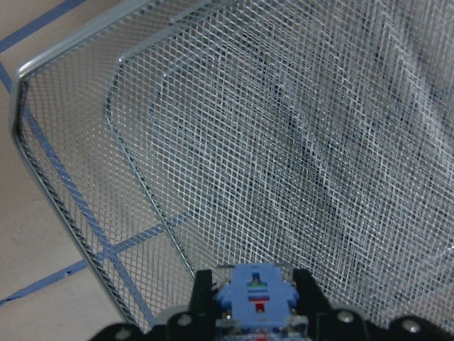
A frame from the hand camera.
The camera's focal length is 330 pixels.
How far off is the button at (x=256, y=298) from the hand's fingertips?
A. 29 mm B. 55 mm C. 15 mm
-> A. 29 mm
